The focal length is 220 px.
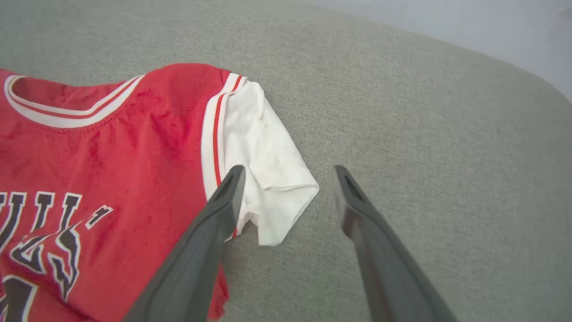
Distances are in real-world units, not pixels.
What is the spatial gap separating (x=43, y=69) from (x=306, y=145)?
0.947 ft

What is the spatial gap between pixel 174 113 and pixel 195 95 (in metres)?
0.026

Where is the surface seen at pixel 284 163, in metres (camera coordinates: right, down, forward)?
(0.000, 0.003, 0.175)

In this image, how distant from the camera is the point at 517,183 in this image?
206mm

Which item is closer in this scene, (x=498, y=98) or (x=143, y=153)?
(x=143, y=153)

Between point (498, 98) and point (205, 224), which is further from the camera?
point (498, 98)

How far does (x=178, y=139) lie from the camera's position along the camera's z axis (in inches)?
6.98

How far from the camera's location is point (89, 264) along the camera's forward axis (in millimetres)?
130

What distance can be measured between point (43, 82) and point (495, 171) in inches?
17.78

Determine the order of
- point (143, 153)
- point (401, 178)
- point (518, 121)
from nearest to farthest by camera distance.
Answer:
point (143, 153), point (401, 178), point (518, 121)

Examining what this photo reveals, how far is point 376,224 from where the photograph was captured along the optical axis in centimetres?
7.5

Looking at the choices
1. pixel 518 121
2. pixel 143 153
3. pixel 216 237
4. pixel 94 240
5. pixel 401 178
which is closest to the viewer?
pixel 216 237

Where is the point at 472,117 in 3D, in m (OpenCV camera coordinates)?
(0.207, -0.046, 0.233)

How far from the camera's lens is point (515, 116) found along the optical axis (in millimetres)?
243

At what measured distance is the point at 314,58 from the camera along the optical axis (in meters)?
0.246

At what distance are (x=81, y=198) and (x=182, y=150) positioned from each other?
0.081 m

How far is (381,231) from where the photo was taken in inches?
2.83

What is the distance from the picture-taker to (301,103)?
8.54 inches

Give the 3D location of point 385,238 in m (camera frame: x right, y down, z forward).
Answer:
(0.033, 0.026, 0.070)

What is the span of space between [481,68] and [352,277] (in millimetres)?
318

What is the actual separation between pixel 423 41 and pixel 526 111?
0.152 m

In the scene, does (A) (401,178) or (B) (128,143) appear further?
(A) (401,178)

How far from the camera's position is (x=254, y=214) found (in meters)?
0.163
